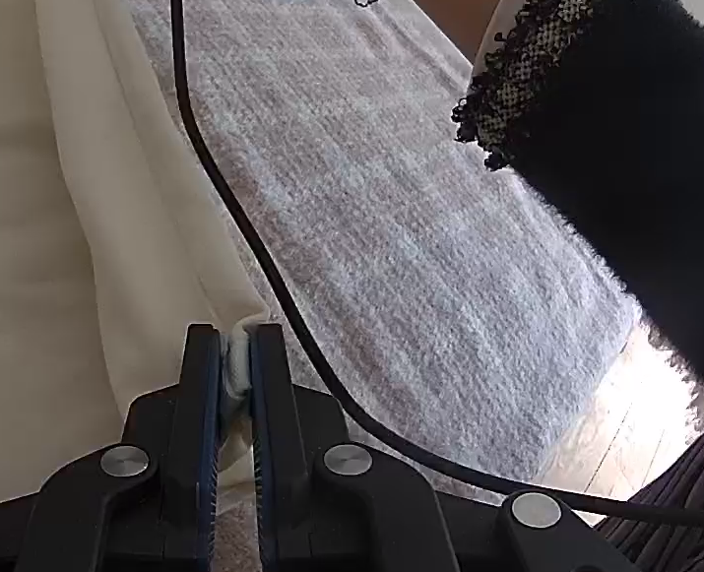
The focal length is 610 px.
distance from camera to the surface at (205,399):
9.6 centimeters
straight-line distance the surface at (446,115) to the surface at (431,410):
21.0 centimeters
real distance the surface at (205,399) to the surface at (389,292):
15.2 centimeters
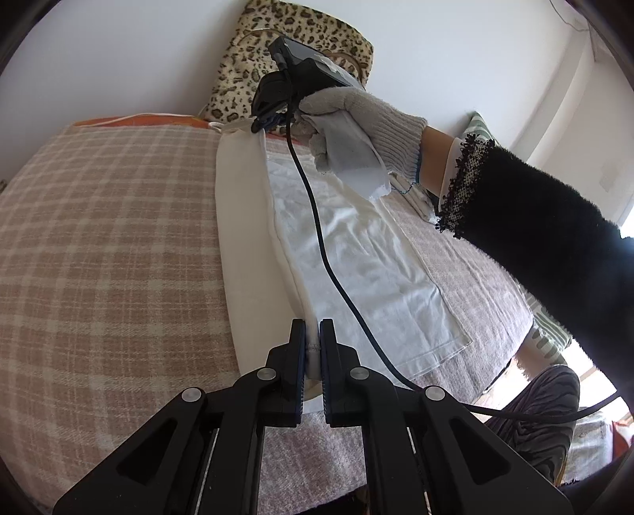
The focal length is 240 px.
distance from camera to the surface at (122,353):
11.9 centimeters
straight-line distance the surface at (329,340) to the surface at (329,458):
10.6 centimeters
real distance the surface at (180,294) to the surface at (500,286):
67.6 centimeters
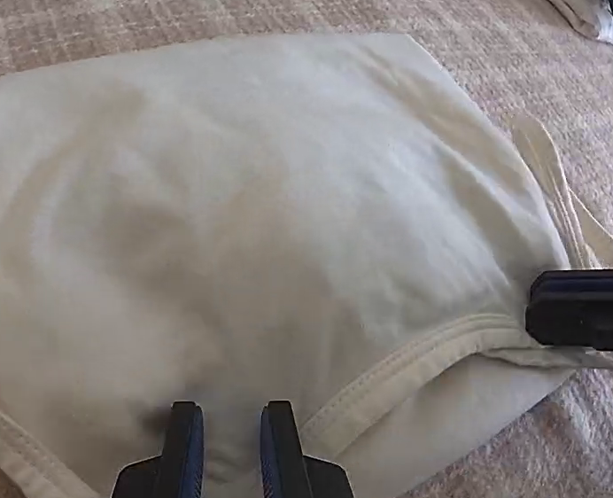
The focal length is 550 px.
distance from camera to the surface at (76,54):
18.6 centimeters
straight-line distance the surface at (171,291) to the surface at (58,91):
7.5 centimeters
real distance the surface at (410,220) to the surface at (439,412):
5.5 centimeters
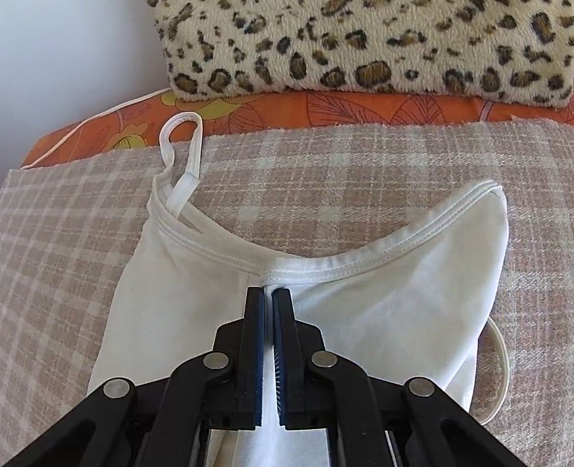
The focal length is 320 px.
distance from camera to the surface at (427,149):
17.7 centimeters
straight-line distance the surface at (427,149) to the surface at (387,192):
4.2 centimeters
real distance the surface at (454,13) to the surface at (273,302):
21.3 centimeters
